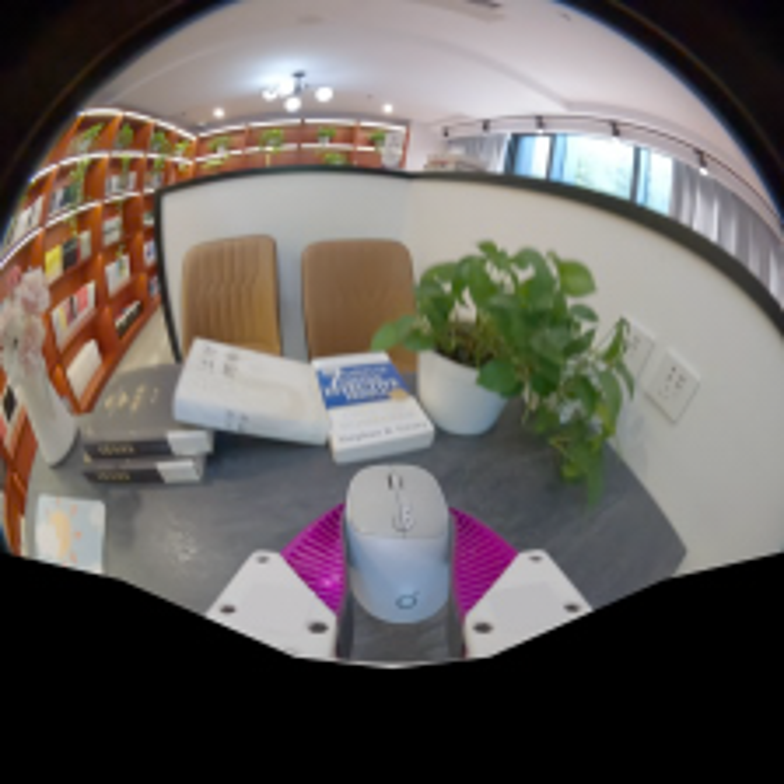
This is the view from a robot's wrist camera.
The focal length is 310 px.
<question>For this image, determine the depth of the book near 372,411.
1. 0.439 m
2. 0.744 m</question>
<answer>1</answer>
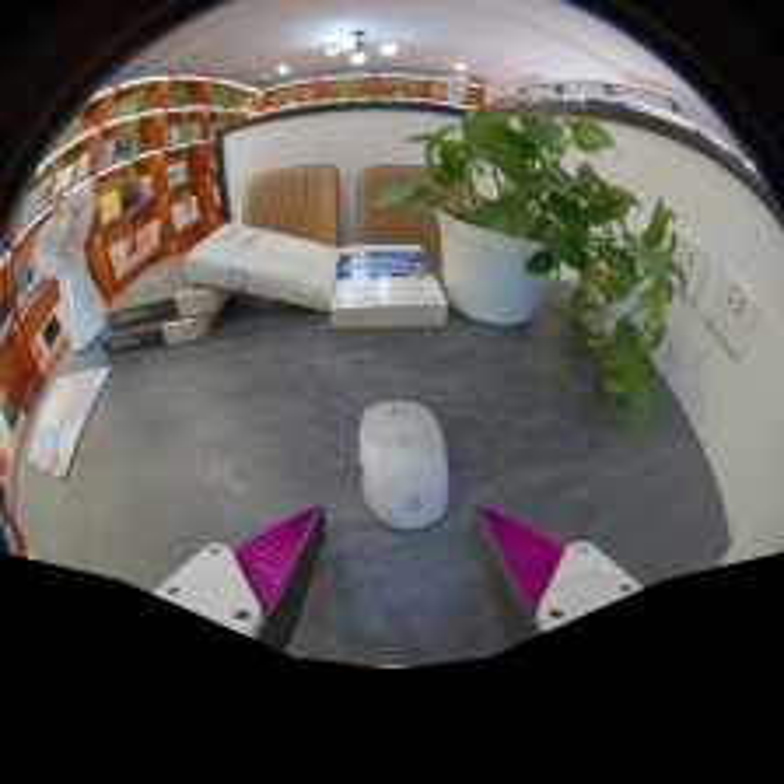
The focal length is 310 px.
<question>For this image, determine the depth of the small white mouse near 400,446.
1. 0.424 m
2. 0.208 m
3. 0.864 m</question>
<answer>2</answer>
